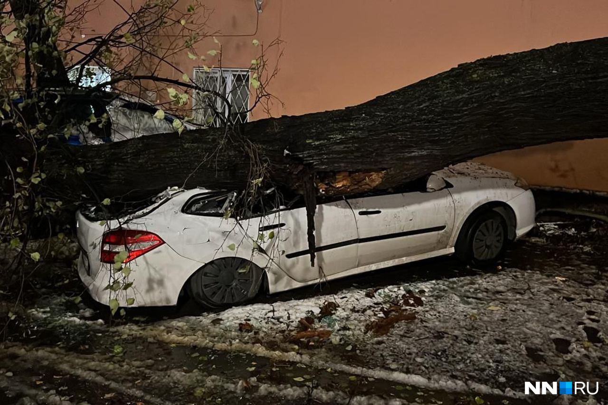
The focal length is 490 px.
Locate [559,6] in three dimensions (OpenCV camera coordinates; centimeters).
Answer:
(350, -268, 670)

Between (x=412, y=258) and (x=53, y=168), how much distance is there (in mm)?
3591

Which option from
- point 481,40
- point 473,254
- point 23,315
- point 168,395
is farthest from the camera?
point 481,40

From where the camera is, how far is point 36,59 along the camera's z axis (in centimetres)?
505

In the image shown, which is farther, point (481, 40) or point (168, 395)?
point (481, 40)

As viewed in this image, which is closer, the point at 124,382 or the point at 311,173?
the point at 124,382

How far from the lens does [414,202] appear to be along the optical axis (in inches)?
200

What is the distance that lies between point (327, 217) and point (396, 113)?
1.19 m

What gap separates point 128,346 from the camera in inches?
152

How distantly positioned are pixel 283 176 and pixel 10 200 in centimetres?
235

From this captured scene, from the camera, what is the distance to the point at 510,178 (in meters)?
5.86

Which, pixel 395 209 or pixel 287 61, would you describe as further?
pixel 287 61

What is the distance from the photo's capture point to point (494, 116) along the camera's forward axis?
3736 millimetres

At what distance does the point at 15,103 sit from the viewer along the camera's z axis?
14.8 ft

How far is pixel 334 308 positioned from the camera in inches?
176

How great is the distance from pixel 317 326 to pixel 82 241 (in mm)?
2164

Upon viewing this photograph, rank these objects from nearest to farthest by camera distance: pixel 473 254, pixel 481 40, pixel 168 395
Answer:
pixel 168 395, pixel 473 254, pixel 481 40

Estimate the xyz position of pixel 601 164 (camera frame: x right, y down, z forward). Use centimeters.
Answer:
(423, -55, 697)

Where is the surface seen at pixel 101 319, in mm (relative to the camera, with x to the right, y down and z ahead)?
(-1771, 1026, 4289)

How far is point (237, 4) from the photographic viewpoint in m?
7.84

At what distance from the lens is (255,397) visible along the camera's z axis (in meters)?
3.24

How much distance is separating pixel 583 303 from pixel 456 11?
4465mm

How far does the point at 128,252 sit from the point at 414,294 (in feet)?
8.84
